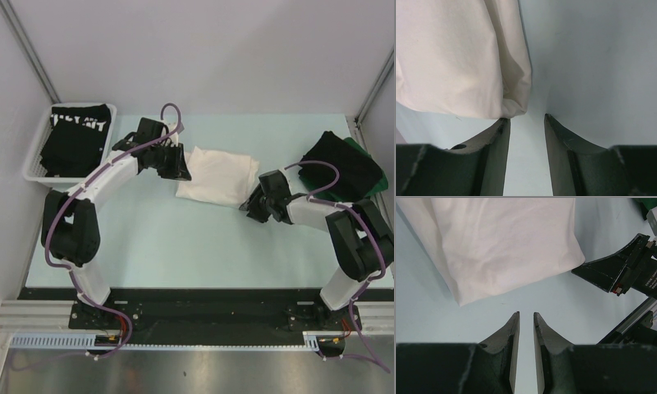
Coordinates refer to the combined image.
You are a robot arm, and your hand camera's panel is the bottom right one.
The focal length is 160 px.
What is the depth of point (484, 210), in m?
0.201
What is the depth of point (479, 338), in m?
0.274
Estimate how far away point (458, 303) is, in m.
0.209
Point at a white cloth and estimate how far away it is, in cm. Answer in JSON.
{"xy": [502, 243], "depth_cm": 21.1}
